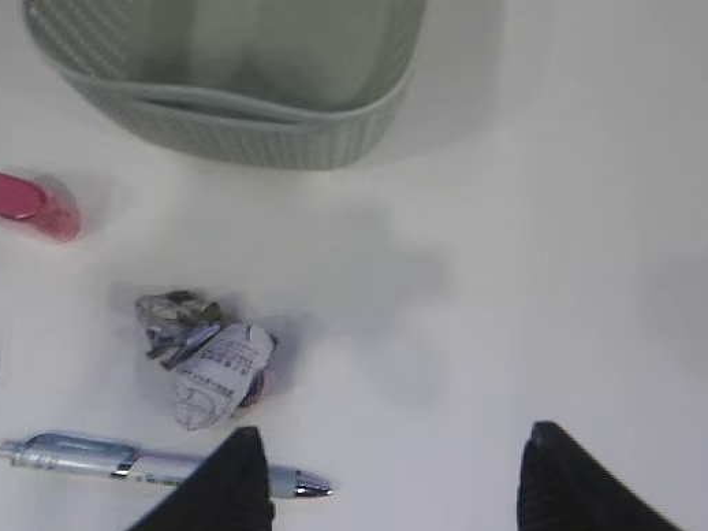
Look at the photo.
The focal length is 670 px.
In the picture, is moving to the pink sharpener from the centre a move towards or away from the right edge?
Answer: away from
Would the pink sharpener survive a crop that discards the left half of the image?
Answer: no
